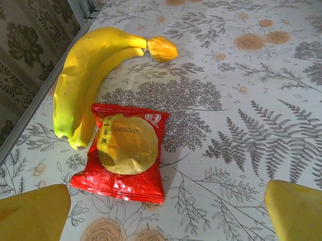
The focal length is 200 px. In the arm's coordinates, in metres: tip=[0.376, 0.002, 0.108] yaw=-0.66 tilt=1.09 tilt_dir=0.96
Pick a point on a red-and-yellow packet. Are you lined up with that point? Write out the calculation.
Red-and-yellow packet: at (125, 150)
Where the gripper would land if it went straight down: (177, 223)
Error right in the image ≈ -0.042 m
Error up in the image ≈ 0.055 m
Image right, in the arm's axes = (cos(yaw), sin(yaw)) = (cos(-0.66), sin(-0.66)) = (0.790, -0.613)
Image up, in the arm's axes = (-sin(yaw), cos(yaw)) = (0.613, 0.790)
Move = error right * image right + error up * image up = -0.042 * (0.790, -0.613) + 0.055 * (0.613, 0.790) = (0.001, 0.069) m
New position = tip + move = (0.376, 0.002) + (0.001, 0.069) = (0.377, 0.071) m
Length of the move = sqrt(0.001^2 + 0.069^2) = 0.069 m
Lined up (within 0.02 m)? 0.069 >= 0.02, so no
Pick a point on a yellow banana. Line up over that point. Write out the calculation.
Yellow banana: at (90, 74)
Where the gripper would land if it went straight down: (177, 223)
Error right in the image ≈ -0.088 m
Error up in the image ≈ 0.147 m
Image right, in the arm's axes = (cos(yaw), sin(yaw)) = (cos(-0.66), sin(-0.66)) = (0.790, -0.613)
Image up, in the arm's axes = (-sin(yaw), cos(yaw)) = (0.613, 0.790)
Move = error right * image right + error up * image up = -0.088 * (0.790, -0.613) + 0.147 * (0.613, 0.790) = (0.021, 0.170) m
New position = tip + move = (0.376, 0.002) + (0.021, 0.170) = (0.397, 0.172) m
Length of the move = sqrt(0.021^2 + 0.170^2) = 0.171 m
Lined up to begin with (within 0.02 m)? 0.171 >= 0.02, so no
